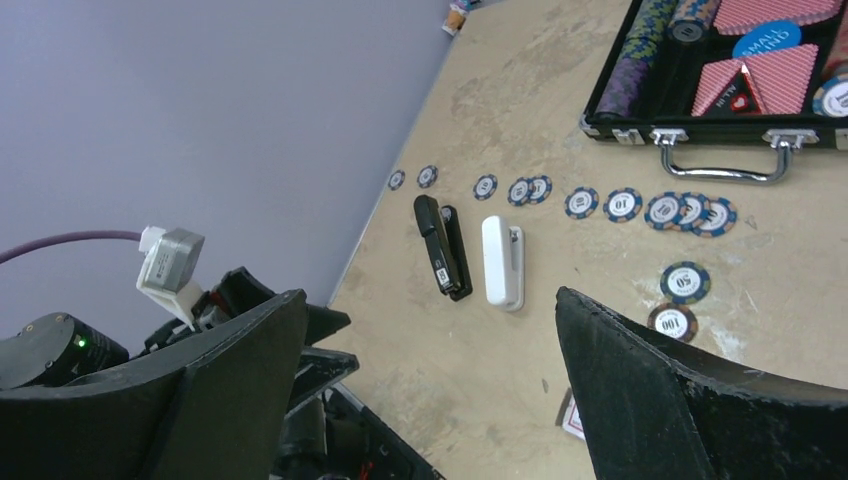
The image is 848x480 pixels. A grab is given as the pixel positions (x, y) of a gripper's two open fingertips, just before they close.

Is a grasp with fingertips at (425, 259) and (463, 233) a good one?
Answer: Yes

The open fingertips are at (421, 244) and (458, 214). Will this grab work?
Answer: Yes

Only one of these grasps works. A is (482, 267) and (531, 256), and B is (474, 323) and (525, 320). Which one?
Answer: A

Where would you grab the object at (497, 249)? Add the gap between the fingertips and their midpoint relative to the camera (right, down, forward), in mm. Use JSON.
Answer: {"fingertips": [[483, 286], [535, 282]], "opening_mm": 70, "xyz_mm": [88, 44, 499]}

